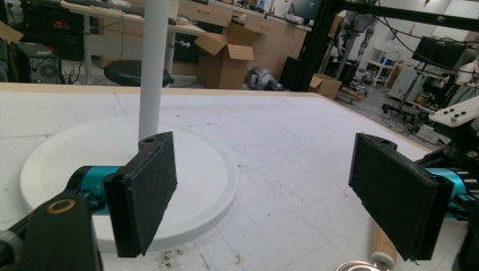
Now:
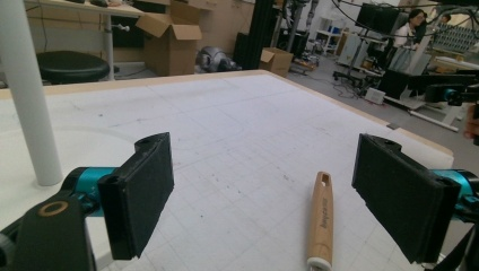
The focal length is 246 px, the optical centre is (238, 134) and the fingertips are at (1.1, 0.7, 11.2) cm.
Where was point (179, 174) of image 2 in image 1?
[245, 175]
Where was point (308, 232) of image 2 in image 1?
[371, 248]
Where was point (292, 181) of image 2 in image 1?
[351, 199]
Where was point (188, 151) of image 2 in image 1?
[253, 157]
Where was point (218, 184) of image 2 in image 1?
[282, 190]
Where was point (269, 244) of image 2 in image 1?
[332, 252]
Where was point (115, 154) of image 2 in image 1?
[198, 150]
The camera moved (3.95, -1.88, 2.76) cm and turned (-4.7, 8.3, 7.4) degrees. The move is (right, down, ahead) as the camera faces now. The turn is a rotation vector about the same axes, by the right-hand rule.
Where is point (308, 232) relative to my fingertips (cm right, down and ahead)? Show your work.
Same point in image 1: (371, 248)
Lens distortion: small
With the camera's turn undone = (371, 248) rotated by (4.7, -8.3, -7.4) degrees = (336, 204)
Shift in x = 336 - 308 = 28 px
Pixels from centre = 336 - 238 = 98 px
Depth = (focal length * move right - pixels from centre * move ahead) / shift = (246 * 3.95 - 98 * 2.76) / 28 = (971.7 - 270.48) / 28 = 701.22 / 28 = 25.0 cm
Right of the camera = (x - centre x) * depth / focal length = (308 - 238) * 25.0 / 246 = 7.1 cm
Down from the camera = (y - centre y) * depth / focal length = (232 - 134) * 25.0 / 246 = 10.0 cm
From the fingertips = (right, down, depth) - fingertips = (7.1, 10.0, 25.0) - (1.1, 0.7, 11.2) = (6.0, 9.3, 13.8) cm
Between the fingers? no
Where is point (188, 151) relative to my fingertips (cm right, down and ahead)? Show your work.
Same point in image 1: (253, 157)
Lens distortion: small
With the camera's turn undone = (253, 157) rotated by (4.7, -8.3, -7.4) degrees = (219, 137)
Shift in x = 219 - 188 = 31 px
Pixels from centre = 219 - 238 = -19 px
Depth = (focal length * move right - pixels from centre * move ahead) / shift = (246 * 3.95 - (-19) * 2.76) / 31 = (971.7 - (-52.44)) / 31 = 1024.14 / 31 = 33.0 cm
Right of the camera: about -6.8 cm
Down from the camera: about 2.4 cm
From the fingertips = (right, down, depth) - fingertips = (-6.8, 2.4, 33.0) - (1.1, 0.7, 11.2) = (-7.9, 1.7, 21.8) cm
Between the fingers? no
